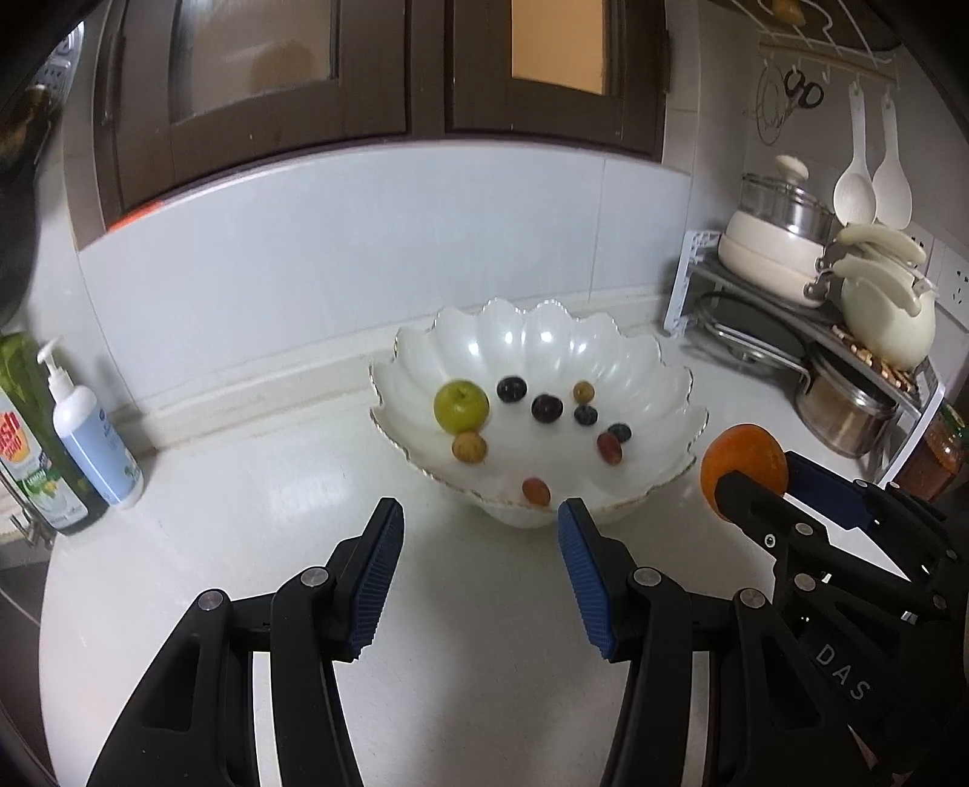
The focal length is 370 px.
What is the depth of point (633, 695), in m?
0.046
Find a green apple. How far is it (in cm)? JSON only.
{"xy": [462, 405], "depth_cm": 30.7}
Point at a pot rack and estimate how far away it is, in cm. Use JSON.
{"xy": [697, 266], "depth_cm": 41.0}
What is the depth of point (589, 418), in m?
0.339
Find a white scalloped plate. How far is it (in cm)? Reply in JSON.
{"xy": [543, 345], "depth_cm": 41.0}
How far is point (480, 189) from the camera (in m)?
0.334
